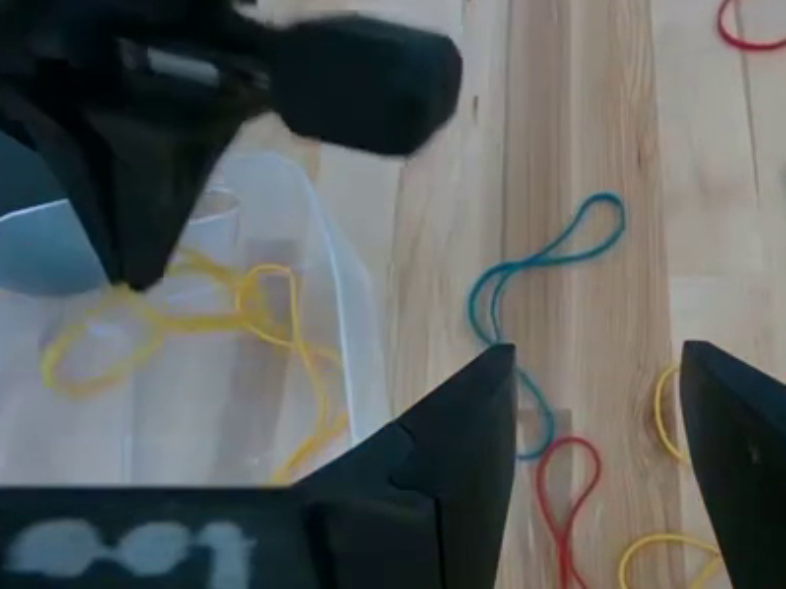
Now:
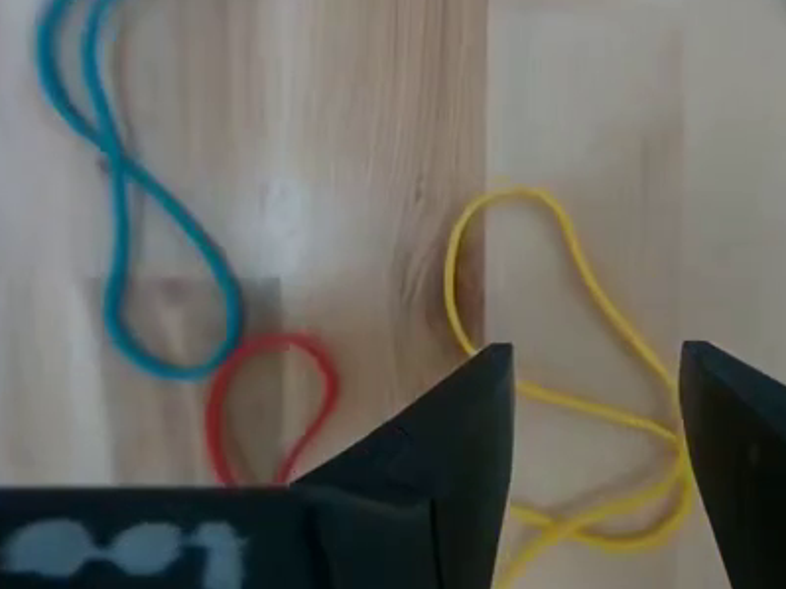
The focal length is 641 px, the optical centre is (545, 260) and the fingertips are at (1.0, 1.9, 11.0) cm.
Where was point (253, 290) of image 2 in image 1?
[557, 415]
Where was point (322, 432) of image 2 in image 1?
[592, 492]
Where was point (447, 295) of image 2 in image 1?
[656, 419]
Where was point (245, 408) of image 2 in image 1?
[553, 477]
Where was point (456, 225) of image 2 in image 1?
[658, 382]
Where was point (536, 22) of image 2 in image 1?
[694, 281]
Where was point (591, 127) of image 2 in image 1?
[726, 332]
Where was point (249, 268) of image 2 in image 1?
[555, 404]
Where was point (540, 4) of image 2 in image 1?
[695, 273]
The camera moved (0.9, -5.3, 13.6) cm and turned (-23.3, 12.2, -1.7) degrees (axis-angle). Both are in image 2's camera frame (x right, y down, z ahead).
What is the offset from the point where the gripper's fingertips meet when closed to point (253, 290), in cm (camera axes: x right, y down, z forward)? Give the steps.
Match in image 1: (557, 415)
Lens distortion: small
Without the rotation = (557, 415) rotated by (23.3, -12.2, 1.7) degrees = (417, 148)
Shift in x = 417 − 253 = 164 px
Pixels from centre = 417 − 545 = -128 px
Depth = (focal length × move right − pixels from centre × move ahead) / shift = (641 × 0.9 − (-128) × 13.6) / 164 = (576.9 − (-1740.8)) / 164 = 2317.7 / 164 = 14.1 cm
Right of the camera = (x − centre x) × depth / focal length = (253 − 545) × 14.1 / 641 = -6.4 cm
Down from the camera = (y − centre y) × depth / focal length = (290 − 260) × 14.1 / 641 = 0.7 cm
From the fingertips = (right, down, depth) − fingertips = (-6.4, 0.7, 14.1) − (1.0, 1.9, 11.0) = (-7.4, -1.2, 3.1) cm
Between the fingers? no
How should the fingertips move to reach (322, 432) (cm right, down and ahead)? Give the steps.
Match in image 1: (592, 492)
Lens distortion: small
Without the rotation = (592, 492) rotated by (23.3, -12.2, 1.7) degrees = (451, 221)
Shift in y = 221 − 432 = -211 px
Pixels from centre = 221 − 260 = -39 px
Depth = (focal length × move down − pixels from centre × move ahead) / shift = (641 × (-5.3) − (-39) × 13.6) / (-211) = (-3397.3 − (-530.4)) / (-211) = -2866.9 / (-211) = 13.6 cm
Right of the camera = (x − centre x) × depth / focal length = (322 − 545) × 13.6 / 641 = -4.7 cm
Down from the camera = (y − centre y) × depth / focal length = (432 − 260) × 13.6 / 641 = 3.6 cm
From the fingertips = (right, down, depth) − fingertips = (-4.7, 3.6, 13.6) − (1.0, 1.9, 11.0) = (-5.7, 1.7, 2.6) cm
Between the fingers? no
